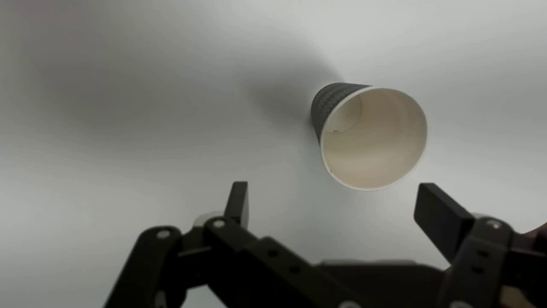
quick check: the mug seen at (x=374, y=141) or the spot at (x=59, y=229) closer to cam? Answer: mug seen at (x=374, y=141)
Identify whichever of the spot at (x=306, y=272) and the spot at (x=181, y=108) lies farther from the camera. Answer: spot at (x=181, y=108)
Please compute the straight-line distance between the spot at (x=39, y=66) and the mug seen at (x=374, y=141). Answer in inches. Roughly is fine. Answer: 14
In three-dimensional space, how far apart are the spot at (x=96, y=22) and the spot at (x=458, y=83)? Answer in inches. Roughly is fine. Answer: 16
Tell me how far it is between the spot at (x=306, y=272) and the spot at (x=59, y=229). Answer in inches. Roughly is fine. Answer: 17
